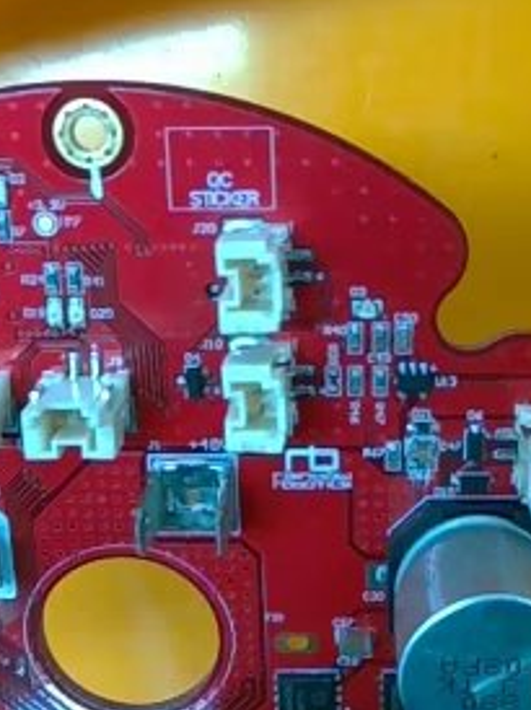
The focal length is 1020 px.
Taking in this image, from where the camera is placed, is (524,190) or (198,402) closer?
(198,402)

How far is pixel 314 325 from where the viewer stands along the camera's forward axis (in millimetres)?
99

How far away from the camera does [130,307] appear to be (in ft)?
0.327

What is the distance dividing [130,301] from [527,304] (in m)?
0.068

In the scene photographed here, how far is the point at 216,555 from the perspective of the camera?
0.107 metres

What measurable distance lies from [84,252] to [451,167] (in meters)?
0.064

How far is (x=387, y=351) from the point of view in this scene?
0.100 meters

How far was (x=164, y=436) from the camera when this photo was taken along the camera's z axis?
0.104m

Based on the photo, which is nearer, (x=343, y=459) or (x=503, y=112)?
(x=343, y=459)

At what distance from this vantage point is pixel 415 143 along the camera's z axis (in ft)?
0.464

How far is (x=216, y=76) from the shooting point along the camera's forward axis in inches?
5.58

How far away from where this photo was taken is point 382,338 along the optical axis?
0.325 feet

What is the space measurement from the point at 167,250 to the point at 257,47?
0.054 m

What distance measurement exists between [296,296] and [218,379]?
0.011m

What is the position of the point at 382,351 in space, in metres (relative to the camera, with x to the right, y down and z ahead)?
(0.012, 0.000, 0.100)

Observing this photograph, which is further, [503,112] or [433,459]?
[503,112]

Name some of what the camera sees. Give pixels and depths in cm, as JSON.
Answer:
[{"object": "circuit board", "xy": [309, 291], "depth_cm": 9.8}]

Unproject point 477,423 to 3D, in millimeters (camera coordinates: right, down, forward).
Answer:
(21, 7, 101)
